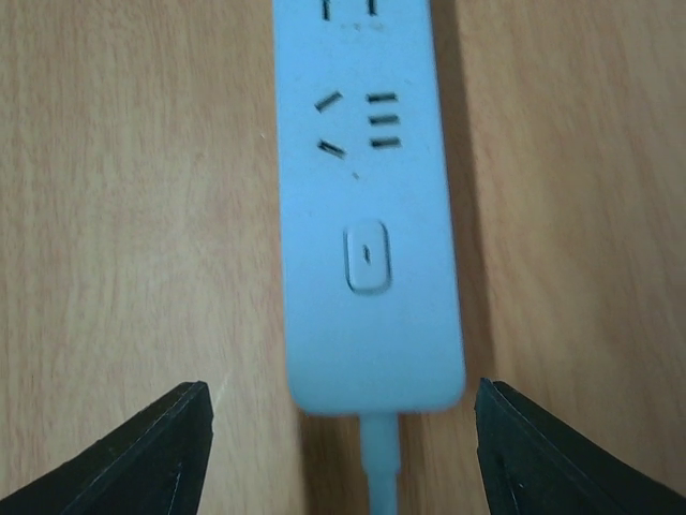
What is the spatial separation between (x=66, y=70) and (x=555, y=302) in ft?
0.62

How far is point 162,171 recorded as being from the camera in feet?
0.47

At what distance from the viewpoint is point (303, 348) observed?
0.10 metres

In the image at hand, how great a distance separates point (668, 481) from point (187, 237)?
161mm

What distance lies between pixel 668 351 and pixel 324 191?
0.362ft

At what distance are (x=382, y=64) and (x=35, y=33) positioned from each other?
0.14m

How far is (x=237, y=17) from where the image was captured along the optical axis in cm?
15.1

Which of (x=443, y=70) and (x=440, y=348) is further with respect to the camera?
(x=443, y=70)

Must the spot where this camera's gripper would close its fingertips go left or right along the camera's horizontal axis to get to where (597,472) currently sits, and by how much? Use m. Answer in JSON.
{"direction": "right", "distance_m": 0.034}

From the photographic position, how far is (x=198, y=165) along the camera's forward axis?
0.472 feet

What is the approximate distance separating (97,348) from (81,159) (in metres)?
0.07

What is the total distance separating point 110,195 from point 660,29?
0.628ft

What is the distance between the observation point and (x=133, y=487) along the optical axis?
0.06 m

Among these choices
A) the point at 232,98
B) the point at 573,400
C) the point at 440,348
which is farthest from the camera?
the point at 232,98

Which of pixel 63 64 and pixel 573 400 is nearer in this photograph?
pixel 573 400

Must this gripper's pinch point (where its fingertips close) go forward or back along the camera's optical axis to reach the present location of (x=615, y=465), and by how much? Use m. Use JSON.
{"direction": "back", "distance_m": 0.038}

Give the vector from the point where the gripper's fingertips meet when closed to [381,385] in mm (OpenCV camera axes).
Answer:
(9, -2, 6)

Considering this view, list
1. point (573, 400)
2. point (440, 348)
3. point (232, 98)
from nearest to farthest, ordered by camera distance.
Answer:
point (440, 348)
point (573, 400)
point (232, 98)

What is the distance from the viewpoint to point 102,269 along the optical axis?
142mm

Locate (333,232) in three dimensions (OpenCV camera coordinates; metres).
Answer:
(-0.002, -0.006, 0.107)

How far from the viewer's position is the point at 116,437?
0.217 ft

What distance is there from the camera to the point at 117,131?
0.15m

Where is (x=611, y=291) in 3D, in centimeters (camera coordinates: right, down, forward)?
(8.2, 1.1, 12.6)

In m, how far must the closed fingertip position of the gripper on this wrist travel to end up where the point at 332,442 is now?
0.04

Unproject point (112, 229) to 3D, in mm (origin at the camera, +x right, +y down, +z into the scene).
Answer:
(-78, -9, 144)

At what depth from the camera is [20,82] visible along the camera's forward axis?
0.510 ft
